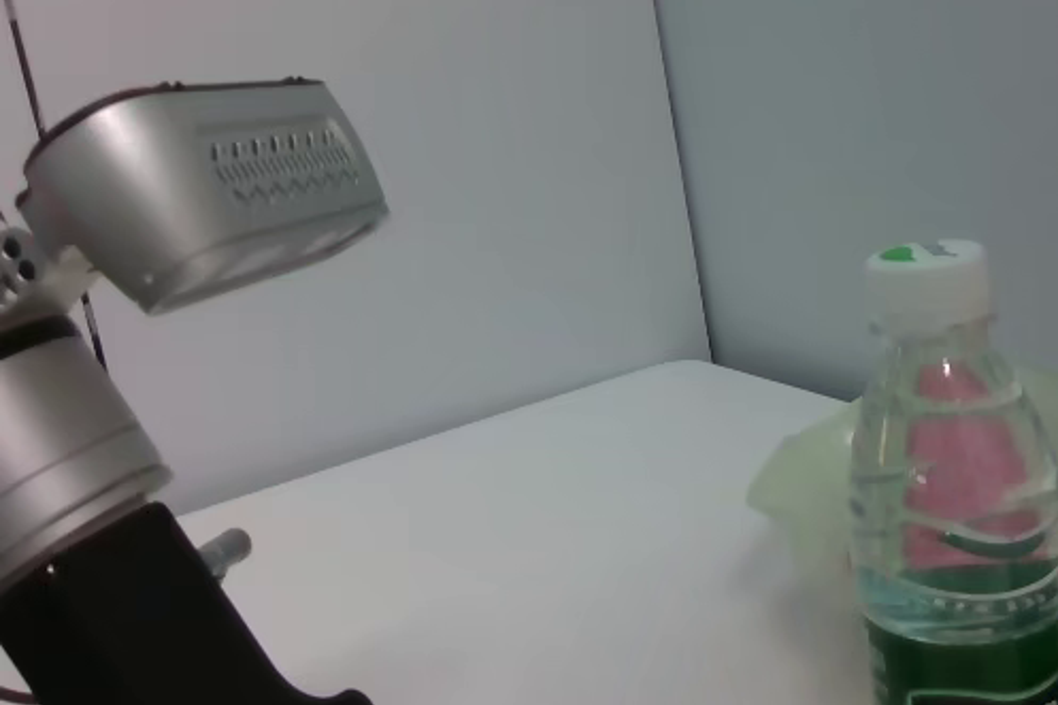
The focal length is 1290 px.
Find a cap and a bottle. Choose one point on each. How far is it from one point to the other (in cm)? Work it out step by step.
Cap: at (924, 288), depth ≈ 33.1 cm
Bottle: at (963, 522), depth ≈ 33.5 cm
Gap in the image plane ≈ 6.2 cm
Depth gap = 33.5 - 33.1 = 0.4 cm
Straight-line distance = √(gap in the image plane² + depth gap²) = √(6.2² + 0.4²) = 6.2 cm
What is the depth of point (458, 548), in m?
0.675
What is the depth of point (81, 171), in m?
0.312
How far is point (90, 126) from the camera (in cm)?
31.1
